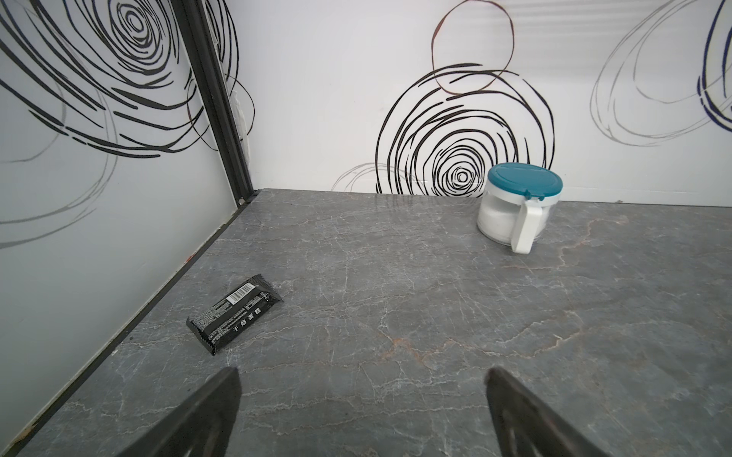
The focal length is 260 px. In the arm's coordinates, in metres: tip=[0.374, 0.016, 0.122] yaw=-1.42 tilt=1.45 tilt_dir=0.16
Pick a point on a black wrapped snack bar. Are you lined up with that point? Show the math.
Black wrapped snack bar: pixel (235, 314)
Spot straight below the gripper: below the picture
Error right in the picture ≈ -0.126 m
Error up in the picture ≈ 0.118 m
Picture right, in the arm's axes = (cos(yaw), sin(yaw)) = (cos(-1.42), sin(-1.42)) = (0.150, -0.989)
Picture up, in the arm's axes = (-sin(yaw), cos(yaw)) = (0.989, 0.150)
Move = error right × picture right + error up × picture up = -0.126 × (0.150, -0.989) + 0.118 × (0.989, 0.150) = (0.098, 0.142) m
Target = tip + move = (0.374, 0.016) + (0.098, 0.142) = (0.472, 0.158) m
Distance to move = √(0.098² + 0.142²) = 0.173 m
Lined up (within 0.02 m)? 0.173 ≥ 0.02, so no
